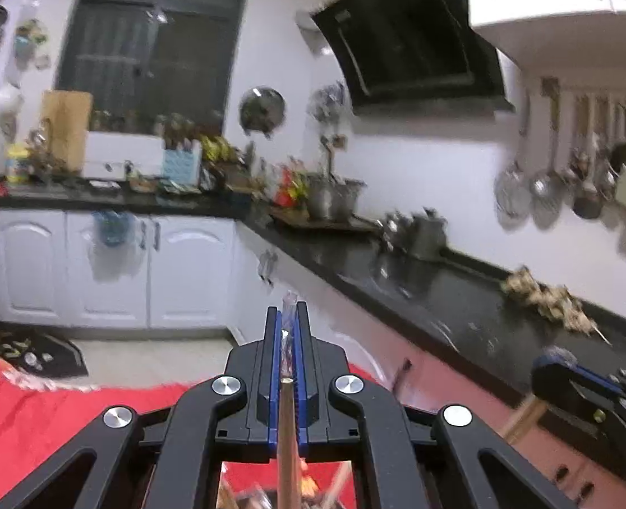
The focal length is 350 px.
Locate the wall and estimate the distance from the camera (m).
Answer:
(440,165), 1.262 m

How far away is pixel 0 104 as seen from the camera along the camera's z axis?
3.558 feet

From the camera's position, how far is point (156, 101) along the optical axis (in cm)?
184.0

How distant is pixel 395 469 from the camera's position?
54 mm

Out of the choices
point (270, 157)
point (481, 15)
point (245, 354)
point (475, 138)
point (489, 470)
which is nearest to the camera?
point (489, 470)

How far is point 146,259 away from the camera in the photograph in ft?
4.810

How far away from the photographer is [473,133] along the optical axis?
3.653 feet

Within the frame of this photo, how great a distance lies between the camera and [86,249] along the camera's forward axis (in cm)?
131.0

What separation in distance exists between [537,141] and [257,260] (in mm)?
1137

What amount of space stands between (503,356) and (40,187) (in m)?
1.955

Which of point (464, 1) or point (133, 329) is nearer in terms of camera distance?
point (464, 1)

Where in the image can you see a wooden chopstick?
(285,485)

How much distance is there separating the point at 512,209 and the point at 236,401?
1133mm

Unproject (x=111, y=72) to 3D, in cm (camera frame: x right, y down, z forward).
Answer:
(-124.1, -113.7, 167.6)

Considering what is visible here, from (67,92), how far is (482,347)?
220.3 centimetres

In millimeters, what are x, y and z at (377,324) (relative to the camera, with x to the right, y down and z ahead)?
(145, 157, 756)

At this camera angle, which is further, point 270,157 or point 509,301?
point 270,157

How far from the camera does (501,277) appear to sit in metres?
1.026

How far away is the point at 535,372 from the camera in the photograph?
0.122 m
